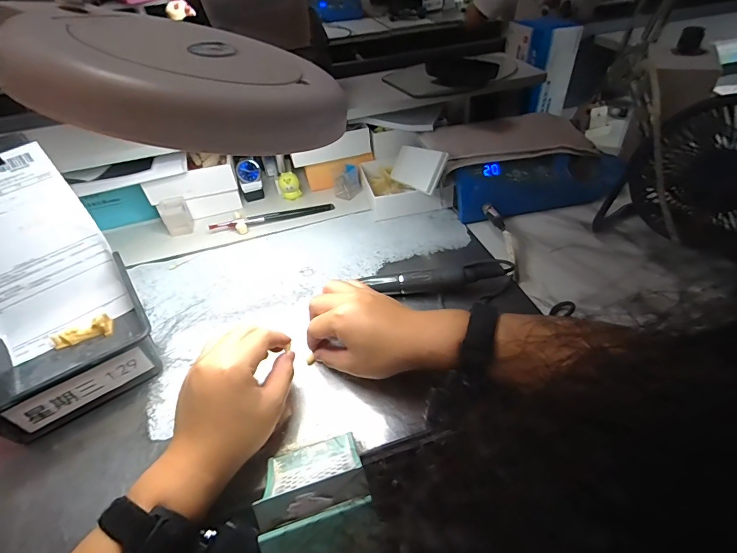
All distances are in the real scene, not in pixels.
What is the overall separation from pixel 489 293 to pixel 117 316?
45.4cm

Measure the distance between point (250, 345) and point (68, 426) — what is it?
0.224m

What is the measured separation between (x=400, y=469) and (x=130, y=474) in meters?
0.239

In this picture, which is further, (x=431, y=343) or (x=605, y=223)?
(x=605, y=223)

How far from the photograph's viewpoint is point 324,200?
673mm

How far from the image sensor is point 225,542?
29.3 centimetres

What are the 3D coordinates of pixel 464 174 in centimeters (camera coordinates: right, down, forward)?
(13.8, -14.6, 56.6)

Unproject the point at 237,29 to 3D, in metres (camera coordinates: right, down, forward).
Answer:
(-0.195, -0.370, 0.601)

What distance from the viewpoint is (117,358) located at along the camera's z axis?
393 mm

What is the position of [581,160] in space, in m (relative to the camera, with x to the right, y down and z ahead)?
(0.328, -0.178, 0.601)

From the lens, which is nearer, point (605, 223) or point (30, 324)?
point (30, 324)

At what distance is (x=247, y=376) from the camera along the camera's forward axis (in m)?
0.330

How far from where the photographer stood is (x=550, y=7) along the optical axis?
1.371m

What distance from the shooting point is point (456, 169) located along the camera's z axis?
568mm

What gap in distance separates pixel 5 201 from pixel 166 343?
8.63 inches

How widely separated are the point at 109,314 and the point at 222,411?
0.905ft

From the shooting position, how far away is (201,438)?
0.309m

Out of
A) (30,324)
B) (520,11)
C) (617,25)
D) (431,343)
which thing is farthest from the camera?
(520,11)

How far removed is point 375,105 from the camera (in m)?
0.653

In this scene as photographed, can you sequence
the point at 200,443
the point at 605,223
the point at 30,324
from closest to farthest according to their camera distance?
the point at 200,443, the point at 30,324, the point at 605,223

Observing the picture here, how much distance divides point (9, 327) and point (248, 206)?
35.3cm

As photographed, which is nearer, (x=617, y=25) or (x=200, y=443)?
(x=200, y=443)

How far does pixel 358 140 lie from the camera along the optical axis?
66.1 cm
